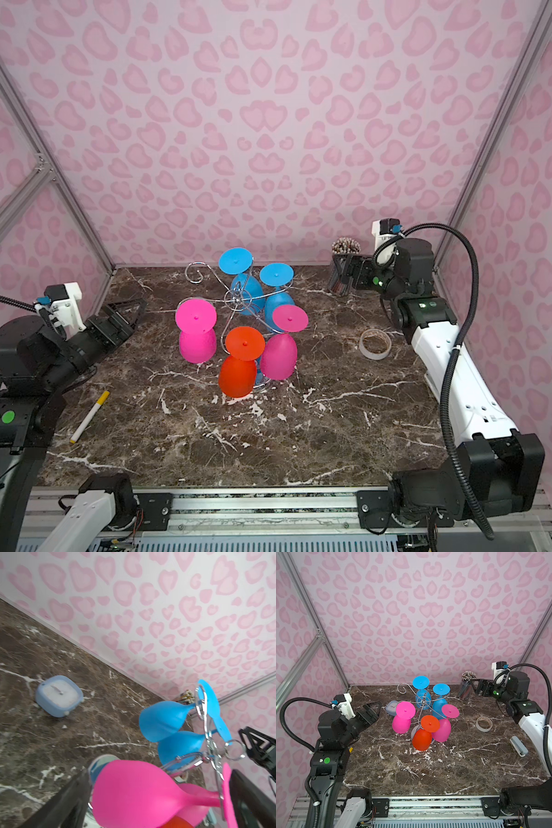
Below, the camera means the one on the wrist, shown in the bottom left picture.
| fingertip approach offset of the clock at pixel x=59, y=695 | 29.5 cm |
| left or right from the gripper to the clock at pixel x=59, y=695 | Left |
